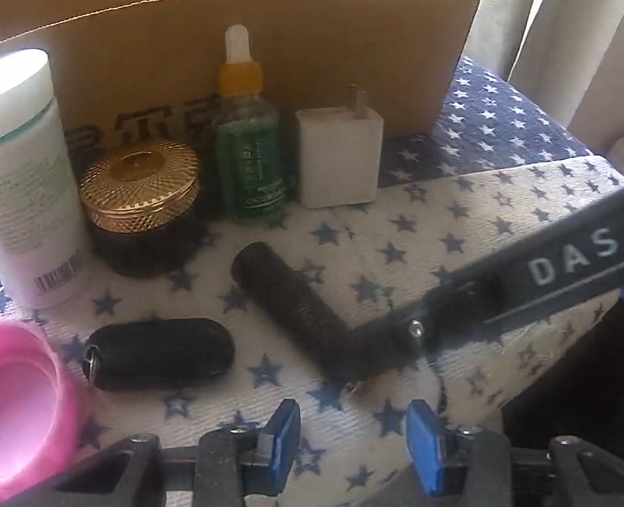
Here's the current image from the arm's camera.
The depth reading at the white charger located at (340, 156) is 23cm.
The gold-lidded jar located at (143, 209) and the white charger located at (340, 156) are 11cm apart.
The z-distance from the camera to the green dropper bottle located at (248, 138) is 21cm.
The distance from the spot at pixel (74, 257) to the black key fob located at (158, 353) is 6cm.
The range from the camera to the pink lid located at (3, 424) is 14cm.
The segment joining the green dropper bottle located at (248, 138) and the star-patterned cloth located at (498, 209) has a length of 16cm.
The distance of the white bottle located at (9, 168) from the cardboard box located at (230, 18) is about 12cm.
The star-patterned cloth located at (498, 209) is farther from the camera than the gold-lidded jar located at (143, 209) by 9cm.
